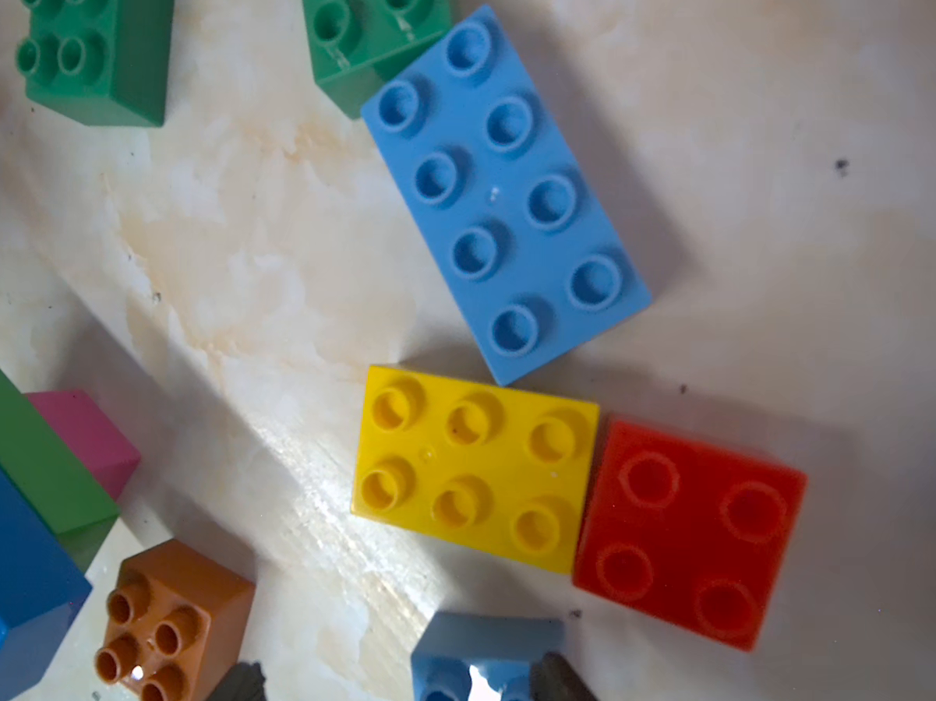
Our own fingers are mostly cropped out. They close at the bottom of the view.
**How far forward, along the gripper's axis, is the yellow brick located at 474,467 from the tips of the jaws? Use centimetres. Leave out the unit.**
2.8

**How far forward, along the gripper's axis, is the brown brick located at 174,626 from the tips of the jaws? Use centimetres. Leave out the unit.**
3.1

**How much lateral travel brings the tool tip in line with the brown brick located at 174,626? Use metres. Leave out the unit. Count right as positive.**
-0.057

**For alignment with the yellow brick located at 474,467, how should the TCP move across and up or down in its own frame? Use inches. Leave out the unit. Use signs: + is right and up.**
0.6, 1.1

